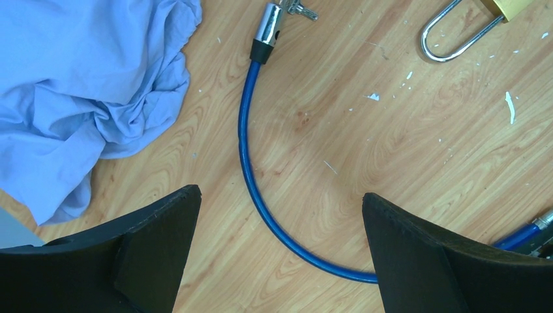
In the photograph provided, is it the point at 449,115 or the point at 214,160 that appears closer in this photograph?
the point at 449,115

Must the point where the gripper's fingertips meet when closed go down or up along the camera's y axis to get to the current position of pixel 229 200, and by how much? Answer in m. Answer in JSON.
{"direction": "down", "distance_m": 0.036}

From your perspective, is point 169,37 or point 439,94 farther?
point 169,37

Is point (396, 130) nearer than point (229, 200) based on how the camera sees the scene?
Yes

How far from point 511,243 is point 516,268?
1.123 ft

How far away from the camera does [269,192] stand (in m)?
0.360

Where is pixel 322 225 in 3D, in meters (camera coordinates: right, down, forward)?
(0.052, 0.084, 0.356)

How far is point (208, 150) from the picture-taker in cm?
36.4

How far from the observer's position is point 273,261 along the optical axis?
0.380 meters

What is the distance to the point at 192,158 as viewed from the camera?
0.371 m

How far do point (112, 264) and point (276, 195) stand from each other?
0.944ft

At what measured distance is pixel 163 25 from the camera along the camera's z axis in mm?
299

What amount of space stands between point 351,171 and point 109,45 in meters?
0.292

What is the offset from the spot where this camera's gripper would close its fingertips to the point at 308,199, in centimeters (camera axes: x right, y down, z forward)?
(3.5, 3.2, 20.3)

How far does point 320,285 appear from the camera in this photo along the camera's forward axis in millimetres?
374

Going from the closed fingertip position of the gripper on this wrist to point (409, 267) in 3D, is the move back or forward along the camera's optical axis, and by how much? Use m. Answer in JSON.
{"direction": "back", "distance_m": 0.057}

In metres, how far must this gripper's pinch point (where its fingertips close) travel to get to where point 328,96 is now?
0.203

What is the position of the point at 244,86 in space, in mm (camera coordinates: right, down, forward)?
(-42, -84, 326)

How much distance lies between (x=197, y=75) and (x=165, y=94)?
0.149 ft

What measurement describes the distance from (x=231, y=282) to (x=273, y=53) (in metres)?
0.313

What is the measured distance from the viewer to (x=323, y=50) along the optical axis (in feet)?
1.028

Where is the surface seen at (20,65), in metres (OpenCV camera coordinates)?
(-0.249, -0.090, 0.266)

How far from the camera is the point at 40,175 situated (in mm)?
312

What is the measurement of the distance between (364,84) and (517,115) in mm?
159

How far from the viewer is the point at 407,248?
94 mm
